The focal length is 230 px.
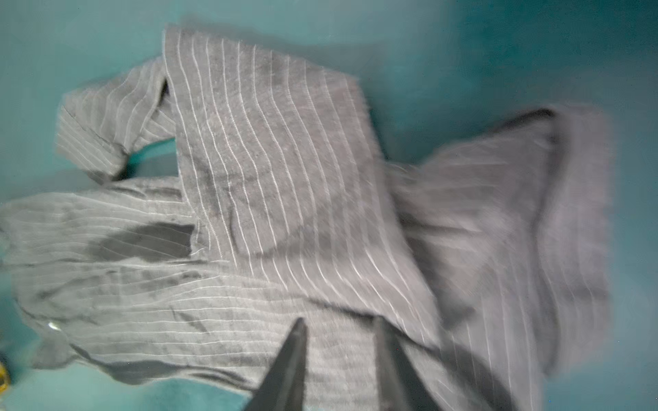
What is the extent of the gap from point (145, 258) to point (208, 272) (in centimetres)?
8.9

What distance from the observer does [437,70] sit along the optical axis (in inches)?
5.94

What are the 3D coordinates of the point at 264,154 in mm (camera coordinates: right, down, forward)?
(-50, -31, 166)

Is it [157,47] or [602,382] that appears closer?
[602,382]

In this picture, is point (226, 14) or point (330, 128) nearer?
point (330, 128)

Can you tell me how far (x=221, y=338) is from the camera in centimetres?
25.0

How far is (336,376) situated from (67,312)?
40.4 centimetres

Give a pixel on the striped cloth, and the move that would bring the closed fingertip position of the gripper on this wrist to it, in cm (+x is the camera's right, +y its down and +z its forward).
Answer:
(266, 160), offset (-4.8, -7.7, 7.2)

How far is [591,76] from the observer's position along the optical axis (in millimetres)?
131

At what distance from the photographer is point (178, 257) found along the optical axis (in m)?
0.239

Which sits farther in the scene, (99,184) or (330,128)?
(99,184)

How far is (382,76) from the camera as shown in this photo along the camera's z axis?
0.158 meters

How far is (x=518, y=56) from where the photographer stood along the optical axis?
0.454ft

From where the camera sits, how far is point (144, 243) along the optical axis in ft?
0.836

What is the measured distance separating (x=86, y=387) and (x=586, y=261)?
62.5 cm

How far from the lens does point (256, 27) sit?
173 millimetres

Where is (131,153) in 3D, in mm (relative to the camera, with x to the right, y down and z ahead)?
(-208, -44, 236)

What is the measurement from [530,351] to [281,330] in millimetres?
190
